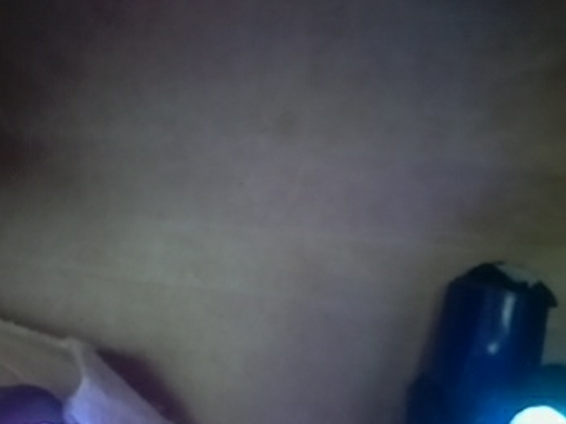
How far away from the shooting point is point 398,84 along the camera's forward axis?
0.253 ft

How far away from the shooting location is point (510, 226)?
7.4 centimetres

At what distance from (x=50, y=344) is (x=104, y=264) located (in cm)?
1.4

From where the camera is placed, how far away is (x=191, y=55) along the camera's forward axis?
0.263 ft

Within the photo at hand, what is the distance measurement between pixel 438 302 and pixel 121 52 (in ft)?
0.190

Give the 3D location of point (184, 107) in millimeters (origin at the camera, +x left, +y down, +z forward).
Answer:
(14, -15, 80)

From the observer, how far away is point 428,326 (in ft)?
0.242

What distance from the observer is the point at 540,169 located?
7.4cm

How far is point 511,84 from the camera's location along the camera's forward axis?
76mm

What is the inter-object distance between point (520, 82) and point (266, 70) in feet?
0.114

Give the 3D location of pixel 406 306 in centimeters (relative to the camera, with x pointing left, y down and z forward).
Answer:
(-1.7, 1.3, 7.4)

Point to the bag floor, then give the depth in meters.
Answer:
(291, 156), 0.077 meters

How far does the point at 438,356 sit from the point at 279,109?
0.040 metres

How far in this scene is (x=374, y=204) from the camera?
0.076 meters

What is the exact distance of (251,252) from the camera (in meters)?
0.077
